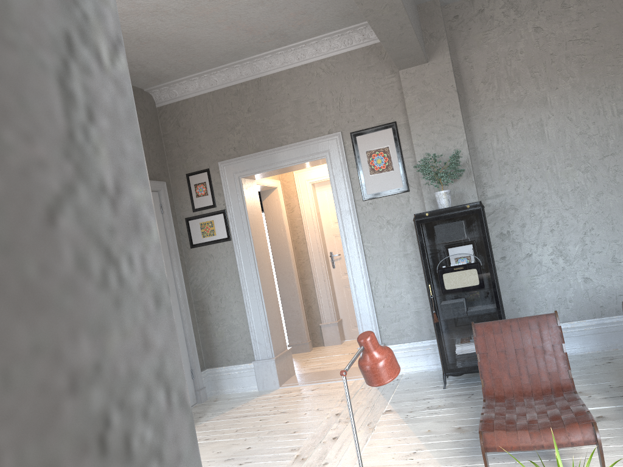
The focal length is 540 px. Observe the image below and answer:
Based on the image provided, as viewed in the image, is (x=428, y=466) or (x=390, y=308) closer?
(x=428, y=466)

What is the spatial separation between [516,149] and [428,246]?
4.14ft

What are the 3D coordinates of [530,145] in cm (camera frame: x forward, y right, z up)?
(477, 173, 78)

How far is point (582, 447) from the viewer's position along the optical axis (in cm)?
295

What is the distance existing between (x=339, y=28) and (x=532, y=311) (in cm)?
313

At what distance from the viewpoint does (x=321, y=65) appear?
528cm

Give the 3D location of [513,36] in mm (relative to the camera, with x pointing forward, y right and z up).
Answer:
(4776, 1587, 1750)

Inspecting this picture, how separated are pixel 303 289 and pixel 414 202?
9.05 ft

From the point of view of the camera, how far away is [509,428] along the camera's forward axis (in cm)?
249

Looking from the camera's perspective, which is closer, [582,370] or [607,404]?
[607,404]

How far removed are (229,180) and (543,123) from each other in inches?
121

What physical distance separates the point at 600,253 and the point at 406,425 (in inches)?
90.8

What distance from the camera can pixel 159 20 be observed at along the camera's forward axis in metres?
4.17

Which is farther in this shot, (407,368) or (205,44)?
(407,368)

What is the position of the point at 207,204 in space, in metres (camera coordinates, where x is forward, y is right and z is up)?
(5.67, -1.34, 0.31)

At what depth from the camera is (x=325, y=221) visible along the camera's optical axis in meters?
7.39

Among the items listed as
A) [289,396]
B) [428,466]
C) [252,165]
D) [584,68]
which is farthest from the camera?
[252,165]

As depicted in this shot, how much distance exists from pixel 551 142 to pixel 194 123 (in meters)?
3.54

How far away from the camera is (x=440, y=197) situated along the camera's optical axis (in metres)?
4.48

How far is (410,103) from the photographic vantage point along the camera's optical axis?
4.85 m

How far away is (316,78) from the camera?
5.30m

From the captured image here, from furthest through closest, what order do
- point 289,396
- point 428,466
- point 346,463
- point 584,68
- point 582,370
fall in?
point 289,396 > point 584,68 > point 582,370 > point 346,463 > point 428,466

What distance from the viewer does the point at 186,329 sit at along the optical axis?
18.0 ft
